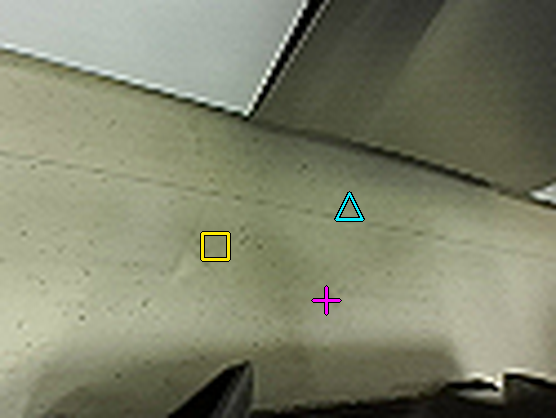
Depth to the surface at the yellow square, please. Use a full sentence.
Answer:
Relative to the camera, the surface at the yellow square sits at a depth of 64.3 cm.
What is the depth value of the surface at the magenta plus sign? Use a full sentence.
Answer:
In camera coordinates, the surface at the magenta plus sign has a depth of 67.6 cm.
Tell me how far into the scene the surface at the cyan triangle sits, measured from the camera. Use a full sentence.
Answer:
From where the picture was taken, the surface at the cyan triangle is about 76.0 cm away.
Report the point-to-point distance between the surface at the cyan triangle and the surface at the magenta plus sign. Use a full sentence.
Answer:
A string stretched from the surface at the cyan triangle to the surface at the magenta plus sign would measure 18.7 cm.
